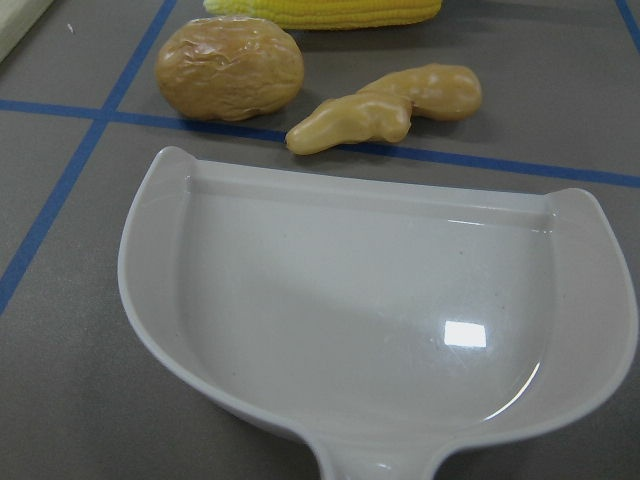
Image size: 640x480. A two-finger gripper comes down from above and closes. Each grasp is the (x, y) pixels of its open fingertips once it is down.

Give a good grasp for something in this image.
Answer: [[354, 91], [411, 157]]

